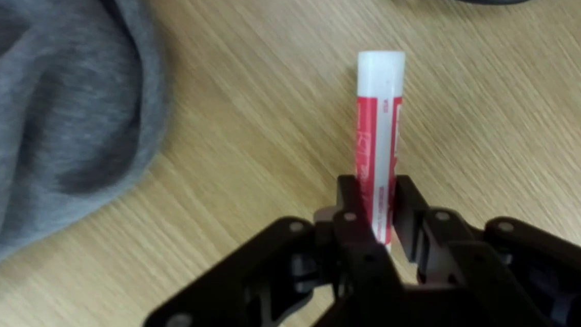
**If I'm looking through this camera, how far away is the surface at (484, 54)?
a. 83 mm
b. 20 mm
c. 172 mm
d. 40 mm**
c

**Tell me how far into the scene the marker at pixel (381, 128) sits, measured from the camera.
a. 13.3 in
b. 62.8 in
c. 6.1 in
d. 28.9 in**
c

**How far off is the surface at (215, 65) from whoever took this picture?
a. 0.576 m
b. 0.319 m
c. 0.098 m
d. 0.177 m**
d

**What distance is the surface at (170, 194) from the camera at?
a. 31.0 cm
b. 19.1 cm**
b

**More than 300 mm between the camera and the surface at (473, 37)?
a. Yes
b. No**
b

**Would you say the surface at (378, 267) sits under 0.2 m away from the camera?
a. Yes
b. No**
a

